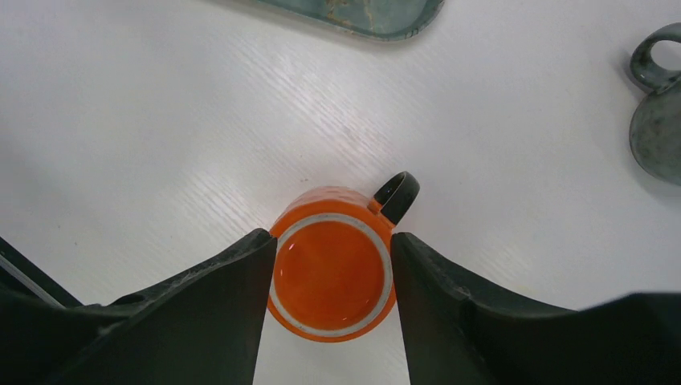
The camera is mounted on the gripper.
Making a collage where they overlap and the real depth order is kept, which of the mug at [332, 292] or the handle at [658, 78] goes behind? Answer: the handle
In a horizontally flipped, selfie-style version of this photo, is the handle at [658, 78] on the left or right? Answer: left
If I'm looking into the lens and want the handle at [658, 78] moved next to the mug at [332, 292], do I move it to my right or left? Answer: right
